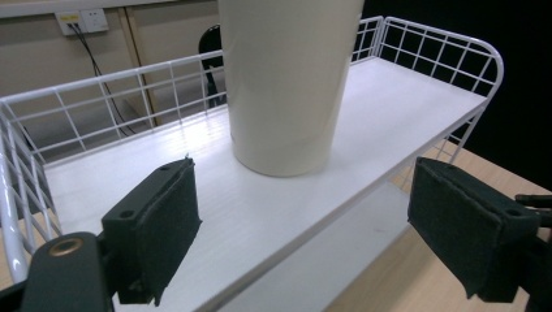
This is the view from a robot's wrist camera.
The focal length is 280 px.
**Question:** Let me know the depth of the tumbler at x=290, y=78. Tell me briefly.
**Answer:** About 153 millimetres from the camera.

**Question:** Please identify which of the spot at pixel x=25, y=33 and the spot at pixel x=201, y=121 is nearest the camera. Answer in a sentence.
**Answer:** The spot at pixel x=201, y=121 is closest.

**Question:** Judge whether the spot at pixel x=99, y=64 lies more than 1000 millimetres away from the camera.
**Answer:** Yes.

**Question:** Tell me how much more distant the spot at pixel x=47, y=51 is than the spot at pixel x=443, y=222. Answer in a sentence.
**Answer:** The spot at pixel x=47, y=51 is 1120 millimetres farther back.

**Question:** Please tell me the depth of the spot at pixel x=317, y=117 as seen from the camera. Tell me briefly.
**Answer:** Somewhere near 174 millimetres.

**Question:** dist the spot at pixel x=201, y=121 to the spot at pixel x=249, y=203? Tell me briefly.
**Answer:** Around 107 millimetres, point to point.

